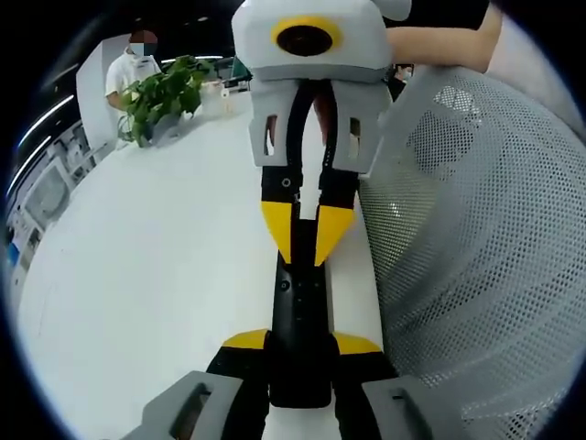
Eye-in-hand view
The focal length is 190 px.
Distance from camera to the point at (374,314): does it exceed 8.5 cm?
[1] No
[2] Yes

[2]

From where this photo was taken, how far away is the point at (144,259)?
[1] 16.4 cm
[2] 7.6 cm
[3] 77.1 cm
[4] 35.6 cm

[1]

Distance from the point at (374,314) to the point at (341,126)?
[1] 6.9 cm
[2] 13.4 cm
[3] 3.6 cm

[2]

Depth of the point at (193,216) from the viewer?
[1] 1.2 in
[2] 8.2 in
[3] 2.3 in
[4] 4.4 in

[2]

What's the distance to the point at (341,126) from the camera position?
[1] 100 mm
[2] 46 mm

[1]

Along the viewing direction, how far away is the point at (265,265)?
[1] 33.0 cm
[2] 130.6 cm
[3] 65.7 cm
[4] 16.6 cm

[4]

